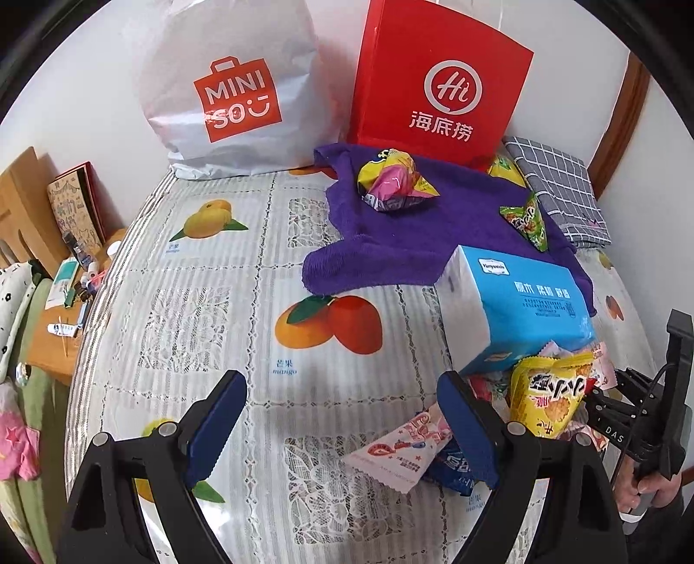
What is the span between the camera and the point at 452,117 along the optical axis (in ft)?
0.92

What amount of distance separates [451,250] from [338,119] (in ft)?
0.78

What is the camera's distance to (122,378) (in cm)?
15.1

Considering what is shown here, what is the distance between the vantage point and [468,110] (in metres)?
0.27

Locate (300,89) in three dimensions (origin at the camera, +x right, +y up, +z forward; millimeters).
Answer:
(-46, 233, 222)

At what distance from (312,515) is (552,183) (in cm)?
61.9

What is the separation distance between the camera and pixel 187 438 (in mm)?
63

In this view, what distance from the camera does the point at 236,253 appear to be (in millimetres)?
235

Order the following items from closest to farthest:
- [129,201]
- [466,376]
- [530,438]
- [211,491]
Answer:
1. [530,438]
2. [211,491]
3. [466,376]
4. [129,201]

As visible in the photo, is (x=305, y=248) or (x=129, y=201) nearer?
(x=305, y=248)

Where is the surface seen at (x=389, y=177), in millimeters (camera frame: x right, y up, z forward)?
(49, 128, 252)

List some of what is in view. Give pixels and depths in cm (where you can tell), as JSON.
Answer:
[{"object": "fruit-print tablecloth", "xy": [208, 304], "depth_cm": 20.0}, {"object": "white MINISO bag", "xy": [230, 87], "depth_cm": 20.4}, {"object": "folded grey checked cloth", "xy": [564, 191]}, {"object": "red paper bag", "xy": [438, 78]}]

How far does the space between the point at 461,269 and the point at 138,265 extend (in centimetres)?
30.1

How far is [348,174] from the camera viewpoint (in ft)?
0.90

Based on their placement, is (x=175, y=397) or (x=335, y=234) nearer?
(x=175, y=397)

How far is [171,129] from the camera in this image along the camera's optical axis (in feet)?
0.74

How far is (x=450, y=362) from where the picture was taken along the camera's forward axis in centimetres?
20.0

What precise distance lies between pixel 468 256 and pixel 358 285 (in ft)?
0.31
